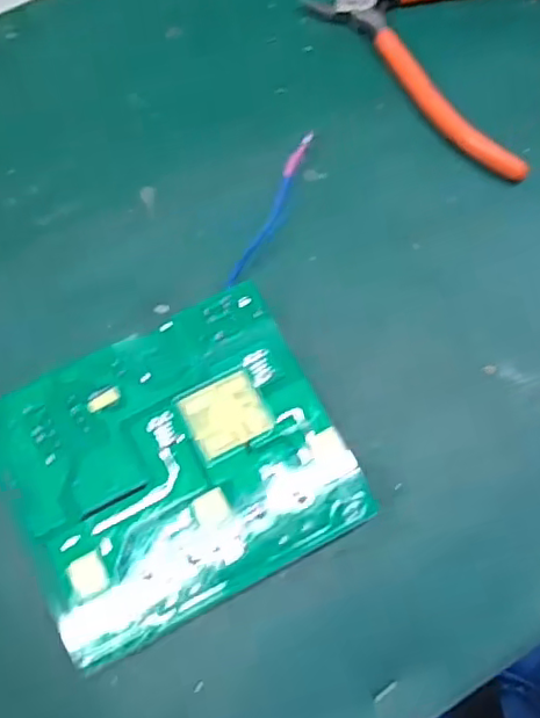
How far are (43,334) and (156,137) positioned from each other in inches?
4.45

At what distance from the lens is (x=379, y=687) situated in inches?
11.24

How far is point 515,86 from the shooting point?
37.3 centimetres

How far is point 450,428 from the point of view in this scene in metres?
0.318

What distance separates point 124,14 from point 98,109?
0.058 metres

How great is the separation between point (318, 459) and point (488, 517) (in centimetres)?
8.2

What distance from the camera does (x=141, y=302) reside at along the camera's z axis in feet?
1.090

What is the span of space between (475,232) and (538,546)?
15.1 centimetres

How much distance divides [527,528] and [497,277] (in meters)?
0.119

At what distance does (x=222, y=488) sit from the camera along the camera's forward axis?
286 millimetres

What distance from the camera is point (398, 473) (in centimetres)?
31.2

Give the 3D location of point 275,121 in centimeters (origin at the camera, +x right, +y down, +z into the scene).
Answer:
(0.3, -11.8, 35.4)

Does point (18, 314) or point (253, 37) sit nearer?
point (18, 314)

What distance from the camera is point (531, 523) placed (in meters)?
0.304

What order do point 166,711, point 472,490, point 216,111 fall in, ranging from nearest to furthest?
point 166,711 < point 472,490 < point 216,111

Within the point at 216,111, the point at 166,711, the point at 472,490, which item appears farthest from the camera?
the point at 216,111

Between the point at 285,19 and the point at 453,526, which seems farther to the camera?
the point at 285,19

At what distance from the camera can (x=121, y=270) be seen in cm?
33.5

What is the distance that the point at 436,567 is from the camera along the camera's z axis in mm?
300

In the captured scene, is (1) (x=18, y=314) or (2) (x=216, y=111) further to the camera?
(2) (x=216, y=111)

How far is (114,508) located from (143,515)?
0.012m

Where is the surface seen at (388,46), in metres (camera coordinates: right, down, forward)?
(0.060, -0.158, 0.362)

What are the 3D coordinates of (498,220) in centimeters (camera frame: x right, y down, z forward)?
(11.2, -6.7, 34.8)
